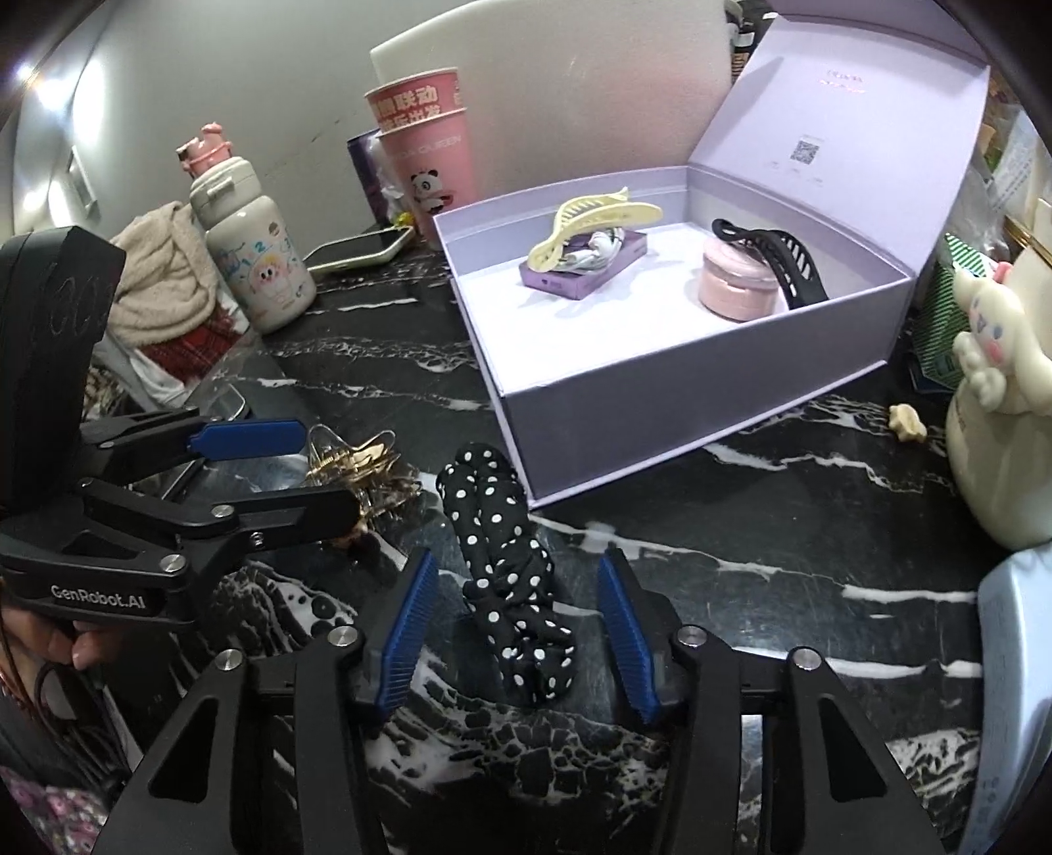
<question>Could you tell me the width of the black polka-dot scrunchie at [484, 500]? Answer in a sentence.</question>
<answer>From the image, the width of the black polka-dot scrunchie at [484, 500] is estimated at 0.029 m.</answer>
<question>I'm trying to tell which is farther from the camera, the cream Cinnamoroll bottle at [257, 259] or the pink jar at [736, 283]. Answer in a sentence.</question>
<answer>Between the cream Cinnamoroll bottle at [257, 259] and the pink jar at [736, 283], the object deeper in the scene is the cream Cinnamoroll bottle.</answer>
<question>Depth of the black polka-dot scrunchie at [484, 500] from the viewer? Answer in a sentence.</question>
<answer>The black polka-dot scrunchie at [484, 500] sits 0.135 m from the camera.</answer>
<question>How far do you reckon the pink jar at [736, 283] is from the cream Cinnamoroll bottle at [257, 259]? Answer in a sentence.</question>
<answer>The pink jar at [736, 283] and the cream Cinnamoroll bottle at [257, 259] sit about 0.373 m from each other.</answer>
<question>What's the length of the vector from the black polka-dot scrunchie at [484, 500] to the lilac box at [582, 414]? Answer in a sentence.</question>
<answer>The distance of the black polka-dot scrunchie at [484, 500] from the lilac box at [582, 414] is about 0.043 m.</answer>
<question>Estimate the camera's range to the lilac box at [582, 414]. Answer in a sentence.</question>
<answer>The lilac box at [582, 414] is at a depth of 0.127 m.</answer>
